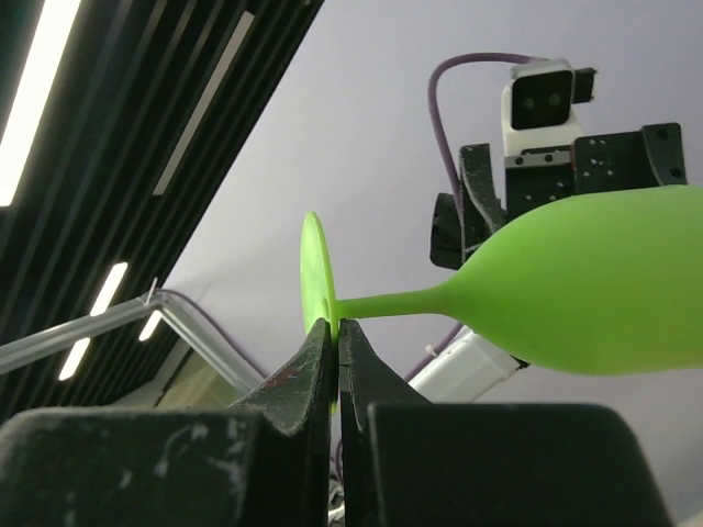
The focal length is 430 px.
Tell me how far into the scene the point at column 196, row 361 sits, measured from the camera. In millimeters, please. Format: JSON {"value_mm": 4257}
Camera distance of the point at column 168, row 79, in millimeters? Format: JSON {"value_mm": 2094}
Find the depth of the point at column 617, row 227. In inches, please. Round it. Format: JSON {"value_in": 5}
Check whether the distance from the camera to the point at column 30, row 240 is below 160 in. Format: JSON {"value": true}
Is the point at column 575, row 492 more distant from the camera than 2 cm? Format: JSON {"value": true}
